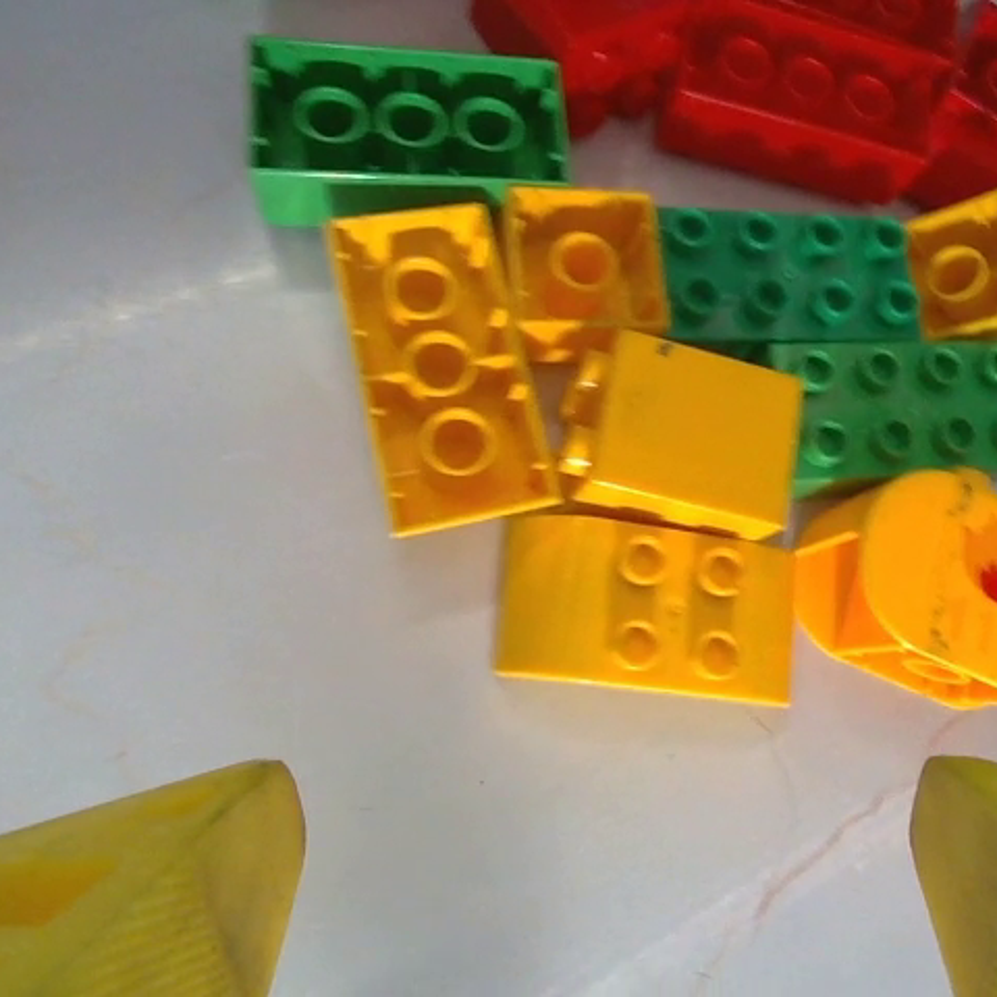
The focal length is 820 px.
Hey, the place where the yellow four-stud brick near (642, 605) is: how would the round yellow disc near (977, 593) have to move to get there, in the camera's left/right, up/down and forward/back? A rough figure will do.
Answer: 3 inches to the left, 0 inches down, 0 inches back
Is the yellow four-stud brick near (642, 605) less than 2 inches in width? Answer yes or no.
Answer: yes
